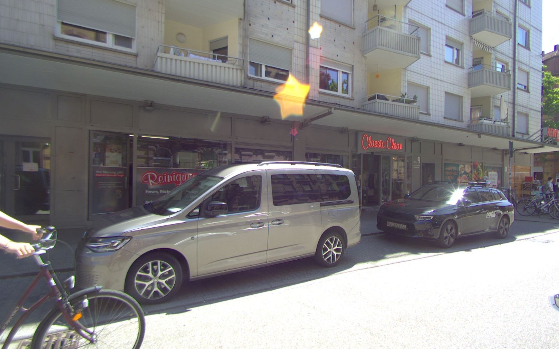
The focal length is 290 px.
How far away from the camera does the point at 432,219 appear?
7099 millimetres

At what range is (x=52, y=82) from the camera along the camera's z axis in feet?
23.2

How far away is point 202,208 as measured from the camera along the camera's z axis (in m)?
4.10

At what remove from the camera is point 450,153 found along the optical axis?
16.1 m

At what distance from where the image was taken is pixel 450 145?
16.2m

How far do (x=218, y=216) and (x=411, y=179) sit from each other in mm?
12967

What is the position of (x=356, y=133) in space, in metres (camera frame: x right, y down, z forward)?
(3.33, -1.68, 12.57)

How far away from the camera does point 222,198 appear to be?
4258mm

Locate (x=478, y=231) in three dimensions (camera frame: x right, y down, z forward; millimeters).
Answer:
(5987, 1654, 8756)

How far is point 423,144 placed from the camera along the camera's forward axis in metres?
14.9

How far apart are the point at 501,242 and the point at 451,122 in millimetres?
9727

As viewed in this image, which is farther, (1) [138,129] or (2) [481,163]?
(2) [481,163]

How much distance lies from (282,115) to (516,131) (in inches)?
700

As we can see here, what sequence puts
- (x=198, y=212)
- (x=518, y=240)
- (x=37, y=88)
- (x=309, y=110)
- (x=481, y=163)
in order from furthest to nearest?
(x=481, y=163)
(x=309, y=110)
(x=518, y=240)
(x=37, y=88)
(x=198, y=212)

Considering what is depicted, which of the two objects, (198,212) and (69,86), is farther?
(69,86)

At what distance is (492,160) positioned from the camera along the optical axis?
1862 centimetres

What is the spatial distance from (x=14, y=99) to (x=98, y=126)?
5.78 feet

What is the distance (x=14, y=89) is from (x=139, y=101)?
2693mm

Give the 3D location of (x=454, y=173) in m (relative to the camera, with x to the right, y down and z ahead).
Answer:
(9.80, -0.04, 16.36)

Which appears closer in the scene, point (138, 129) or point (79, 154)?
point (79, 154)

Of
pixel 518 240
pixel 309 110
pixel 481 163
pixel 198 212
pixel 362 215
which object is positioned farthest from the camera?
pixel 481 163

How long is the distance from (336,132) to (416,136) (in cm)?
516

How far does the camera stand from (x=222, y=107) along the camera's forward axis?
935cm
